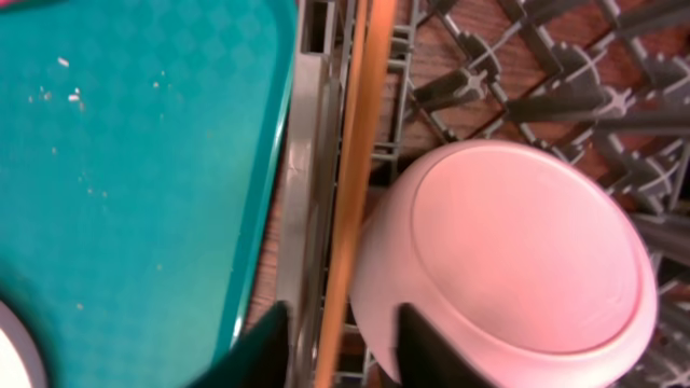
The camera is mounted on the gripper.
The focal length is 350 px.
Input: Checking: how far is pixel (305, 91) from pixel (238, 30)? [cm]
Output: 11.7 cm
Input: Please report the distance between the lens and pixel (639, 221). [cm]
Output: Looks like 20.4 cm.
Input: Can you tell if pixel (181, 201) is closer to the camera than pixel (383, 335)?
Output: no
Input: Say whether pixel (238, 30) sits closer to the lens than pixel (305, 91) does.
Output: no
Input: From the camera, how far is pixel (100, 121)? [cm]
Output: Around 21.2 cm.
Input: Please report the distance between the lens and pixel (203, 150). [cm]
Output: It's roughly 21.4 cm from the lens.
